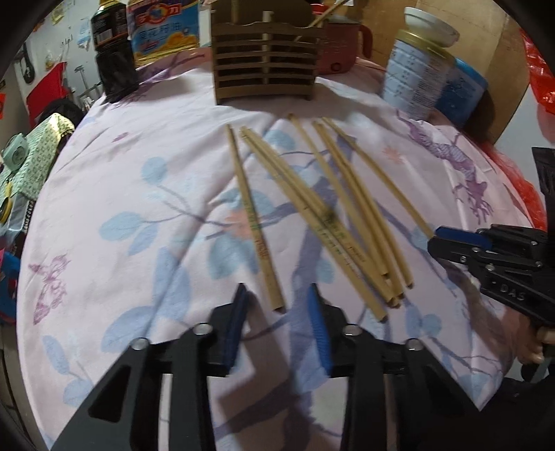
Q1. How far is it from the table at (121, 194) over to pixel (307, 255)? Tell me briefly.
A1. I'd say 0.170 meters.

Q2. how far is pixel (246, 198) from pixel (419, 163) in real life
Tell me briefly.
A2. About 0.228 meters apart.

Q3. i need the depth for the table at (121, 194)
Tell me briefly.
A3. Roughly 0.153 meters.

Q4. Give the depth of pixel (324, 182) relative to the camera. Tell me briefly.
A4. It's 0.182 meters away.

Q5. Who's closer to the camera, pixel (419, 163) or pixel (307, 255)? Tell me briefly.
A5. Pixel (307, 255) is closer.

Q6. Work out how much farther pixel (343, 186) lies from the camera than pixel (383, 261) does. Tell me briefly.
A6. 0.037 meters farther.

Q7. Out of pixel (222, 386) and pixel (246, 198), which is closer in? Tell me briefly.
A7. Pretty sure it's pixel (222, 386).

Q8. How long would a straight line from pixel (324, 182) to pixel (222, 386) be? Tell me briefly.
A8. Around 0.174 meters, point to point.

